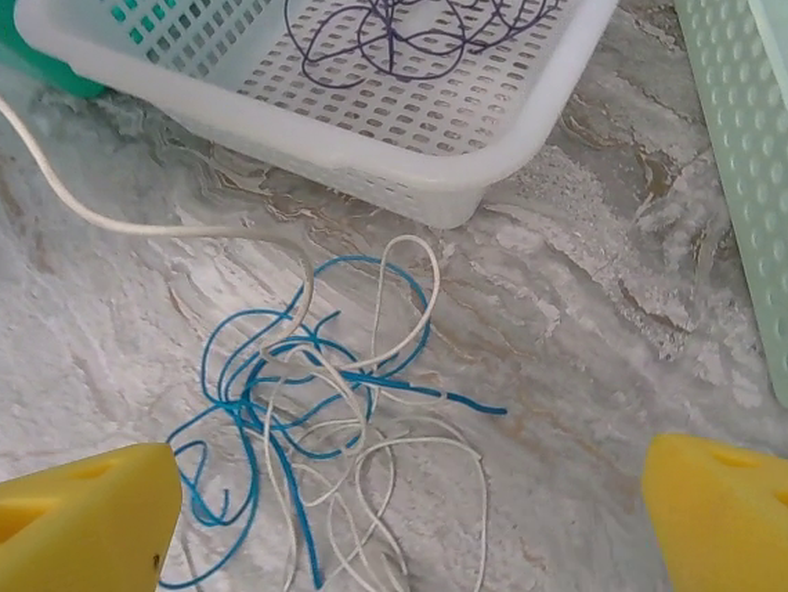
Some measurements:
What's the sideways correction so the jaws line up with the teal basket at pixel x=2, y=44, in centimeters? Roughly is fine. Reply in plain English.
In the left-right direction, the teal basket at pixel x=2, y=44 is displaced from the claw by 23 cm left.
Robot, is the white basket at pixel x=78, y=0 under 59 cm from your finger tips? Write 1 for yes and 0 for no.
1
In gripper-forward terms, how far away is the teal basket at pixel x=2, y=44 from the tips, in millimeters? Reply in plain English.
The along-axis distance from the fingertips to the teal basket at pixel x=2, y=44 works out to 261 mm.
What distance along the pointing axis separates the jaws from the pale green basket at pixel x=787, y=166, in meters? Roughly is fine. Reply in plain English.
Depth-wise, along the approach, the pale green basket at pixel x=787, y=166 lies in front of the fingers by 0.14 m.
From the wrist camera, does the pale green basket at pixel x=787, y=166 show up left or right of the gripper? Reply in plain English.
The lateral correction needed for the pale green basket at pixel x=787, y=166 is to the right.
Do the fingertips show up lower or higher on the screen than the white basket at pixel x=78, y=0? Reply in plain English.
In the picture, the fingertips appear lower than the white basket at pixel x=78, y=0.
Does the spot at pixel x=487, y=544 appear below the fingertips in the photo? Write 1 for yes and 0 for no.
1.
